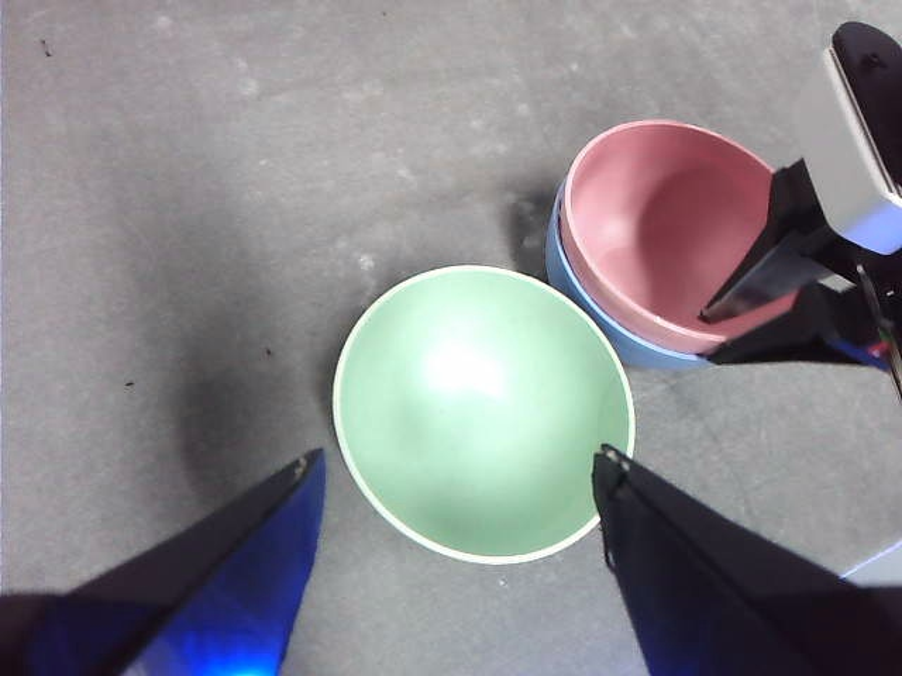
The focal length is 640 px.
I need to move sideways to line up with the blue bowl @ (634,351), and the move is 4 inches to the right.
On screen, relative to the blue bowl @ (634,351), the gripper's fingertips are lower.
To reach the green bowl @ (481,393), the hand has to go right.
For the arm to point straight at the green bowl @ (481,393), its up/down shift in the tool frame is 4 inches down.
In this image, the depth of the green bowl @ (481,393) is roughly 15 inches.
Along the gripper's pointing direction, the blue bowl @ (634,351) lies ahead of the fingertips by 8 inches.
